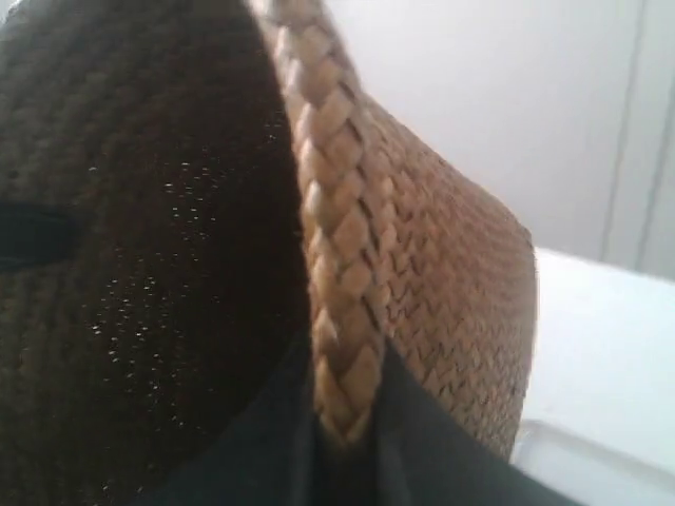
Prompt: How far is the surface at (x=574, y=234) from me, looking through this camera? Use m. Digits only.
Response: 0.749

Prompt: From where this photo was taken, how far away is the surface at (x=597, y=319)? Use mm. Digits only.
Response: 633

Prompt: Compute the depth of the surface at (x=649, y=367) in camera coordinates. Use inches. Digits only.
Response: 22.1

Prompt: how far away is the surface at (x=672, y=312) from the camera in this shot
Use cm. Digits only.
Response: 63.7

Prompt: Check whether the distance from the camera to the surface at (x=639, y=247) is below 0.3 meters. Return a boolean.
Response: false

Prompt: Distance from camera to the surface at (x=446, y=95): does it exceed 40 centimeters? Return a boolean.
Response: true

